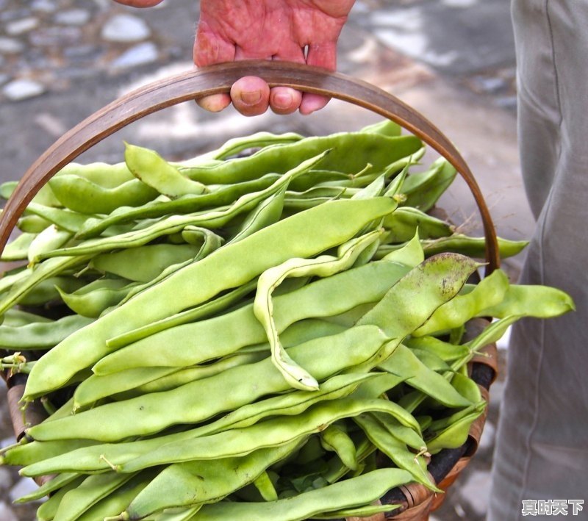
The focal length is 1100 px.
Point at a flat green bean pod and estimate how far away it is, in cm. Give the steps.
Pixel: (209, 283)
Edges: (26, 383), (385, 198)
Size in pixels = √((385 − 26)² + (383 − 198)²) = 404 px
Actual size ≈ 18.5 cm
Distance from the camera = focal length × actual size / size in pixels = 1100 × 18.5 / 404 = 50.4 cm
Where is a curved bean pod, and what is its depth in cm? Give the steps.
Pixel: (230, 397)
Edges: (36, 439), (383, 342)
Size in pixels = √((383 − 36)² + (439 − 342)²) = 360 px
Actual size ≈ 16.0 cm
Distance from the camera = focal length × actual size / size in pixels = 1100 × 16.0 / 360 = 48.9 cm
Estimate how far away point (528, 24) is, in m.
0.56
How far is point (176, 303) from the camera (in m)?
0.50
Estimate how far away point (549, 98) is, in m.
0.56
